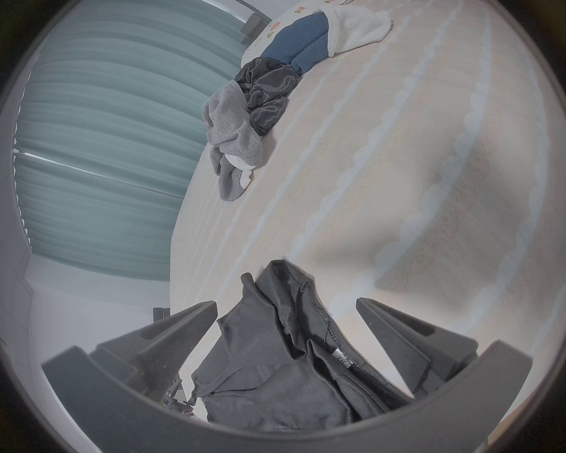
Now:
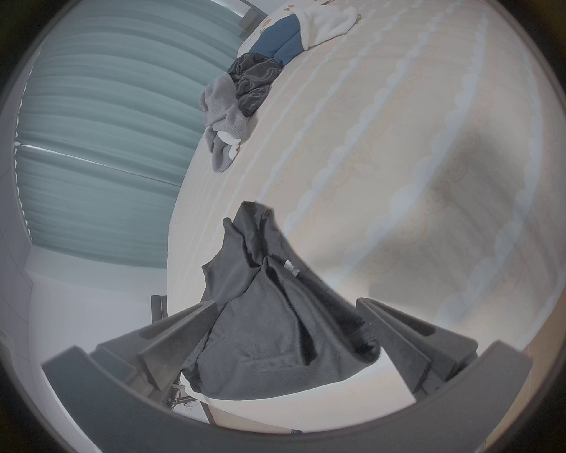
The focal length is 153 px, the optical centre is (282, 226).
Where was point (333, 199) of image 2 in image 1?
[405, 290]
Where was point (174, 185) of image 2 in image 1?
[174, 196]
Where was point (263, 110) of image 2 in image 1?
[283, 129]
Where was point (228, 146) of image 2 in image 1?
[238, 171]
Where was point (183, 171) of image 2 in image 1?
[184, 182]
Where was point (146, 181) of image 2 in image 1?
[147, 193]
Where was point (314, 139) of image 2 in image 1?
[374, 191]
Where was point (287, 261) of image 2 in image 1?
[338, 350]
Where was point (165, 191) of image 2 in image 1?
[166, 202]
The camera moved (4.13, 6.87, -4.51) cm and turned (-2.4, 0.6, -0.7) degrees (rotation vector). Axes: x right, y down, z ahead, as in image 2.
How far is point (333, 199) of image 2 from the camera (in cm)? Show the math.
Match in image 1: (405, 290)
Lens distortion: too large to triangulate
Depth by eye ≈ 13.6 cm
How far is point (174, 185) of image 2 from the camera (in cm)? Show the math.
Match in image 1: (174, 196)
Lens distortion: too large to triangulate
Depth by eye ≈ 139.5 cm
